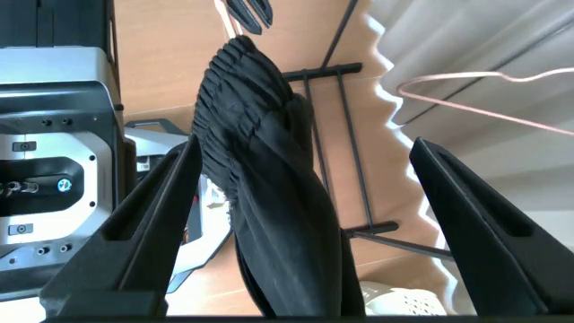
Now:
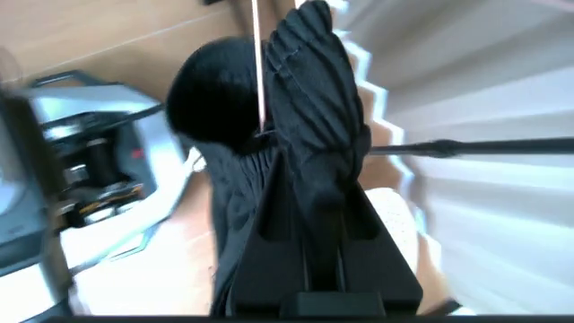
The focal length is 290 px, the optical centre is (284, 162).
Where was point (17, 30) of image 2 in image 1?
[130, 82]
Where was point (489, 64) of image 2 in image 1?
[554, 182]
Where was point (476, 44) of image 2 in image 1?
[540, 160]
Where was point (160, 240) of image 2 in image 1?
[187, 287]
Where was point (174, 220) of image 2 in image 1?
[205, 270]
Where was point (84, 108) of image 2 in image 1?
[160, 151]
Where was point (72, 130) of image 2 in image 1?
[144, 167]
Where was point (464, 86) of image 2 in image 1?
[524, 199]
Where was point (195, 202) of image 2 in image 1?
[229, 257]
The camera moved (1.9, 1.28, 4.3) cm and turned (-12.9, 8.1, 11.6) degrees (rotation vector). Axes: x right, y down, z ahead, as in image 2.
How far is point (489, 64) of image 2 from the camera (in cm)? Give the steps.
Same point in image 1: (554, 182)
Lens distortion: too large to triangulate
Estimated depth ~ 84.7 cm
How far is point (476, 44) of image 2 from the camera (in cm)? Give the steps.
Same point in image 1: (540, 160)
Lens distortion: small
With the camera's turn undone = (540, 160) rotated by (12.9, -8.1, -11.6) degrees = (473, 52)
Shift in y = 52 - 44 = 8 px, too small to triangulate
Estimated depth ~ 87.4 cm
